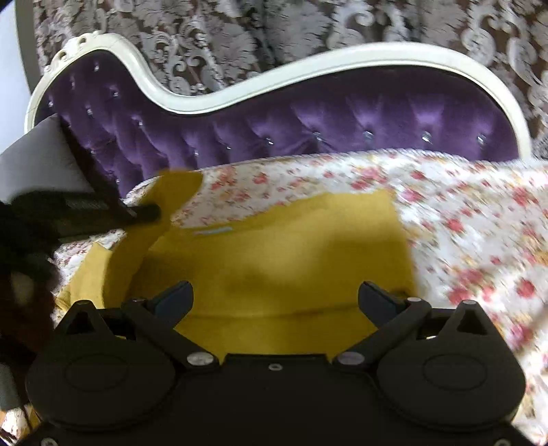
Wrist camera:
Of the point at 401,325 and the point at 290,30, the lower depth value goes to the point at 401,325.
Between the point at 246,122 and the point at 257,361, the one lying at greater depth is the point at 246,122.
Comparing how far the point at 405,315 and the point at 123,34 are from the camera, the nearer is the point at 405,315.
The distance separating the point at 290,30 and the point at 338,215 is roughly 33.6 centimetres.
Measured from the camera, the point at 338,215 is 27.7 centimetres away.
